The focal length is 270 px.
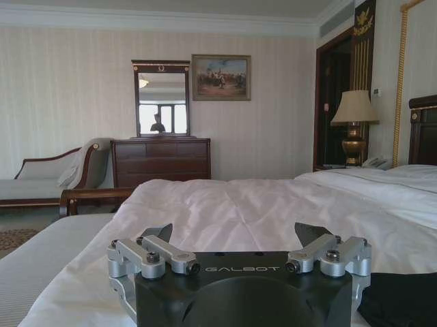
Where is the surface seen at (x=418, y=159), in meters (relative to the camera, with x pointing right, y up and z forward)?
(1.589, 0.059, 2.139)

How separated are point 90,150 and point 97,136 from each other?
0.779 metres

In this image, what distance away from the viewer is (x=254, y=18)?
143.61 inches

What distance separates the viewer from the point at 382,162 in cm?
231.1

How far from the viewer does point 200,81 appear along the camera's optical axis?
3.638m

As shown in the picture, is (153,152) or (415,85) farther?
(153,152)

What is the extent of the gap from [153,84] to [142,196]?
2.579 meters

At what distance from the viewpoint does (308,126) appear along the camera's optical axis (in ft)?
12.908

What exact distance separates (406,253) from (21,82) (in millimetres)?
4185

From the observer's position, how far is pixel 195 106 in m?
3.677

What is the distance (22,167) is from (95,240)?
133.27 inches

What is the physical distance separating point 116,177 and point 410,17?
10.715 ft

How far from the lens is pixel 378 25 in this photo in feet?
8.506

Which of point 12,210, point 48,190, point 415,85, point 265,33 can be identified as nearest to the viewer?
point 415,85

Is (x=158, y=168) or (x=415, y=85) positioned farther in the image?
(x=158, y=168)

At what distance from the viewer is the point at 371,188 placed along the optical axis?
1.272 metres

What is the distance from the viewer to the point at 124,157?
124.10 inches

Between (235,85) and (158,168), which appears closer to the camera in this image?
(158,168)

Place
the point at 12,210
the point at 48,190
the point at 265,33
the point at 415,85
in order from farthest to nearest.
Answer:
the point at 265,33, the point at 12,210, the point at 48,190, the point at 415,85

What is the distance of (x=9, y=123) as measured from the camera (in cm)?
337.4

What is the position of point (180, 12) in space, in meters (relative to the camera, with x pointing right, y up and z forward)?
(-0.505, 1.996, 3.447)

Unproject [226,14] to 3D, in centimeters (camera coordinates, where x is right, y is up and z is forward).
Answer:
(8.6, 201.8, 351.8)

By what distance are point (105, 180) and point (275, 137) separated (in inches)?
93.63
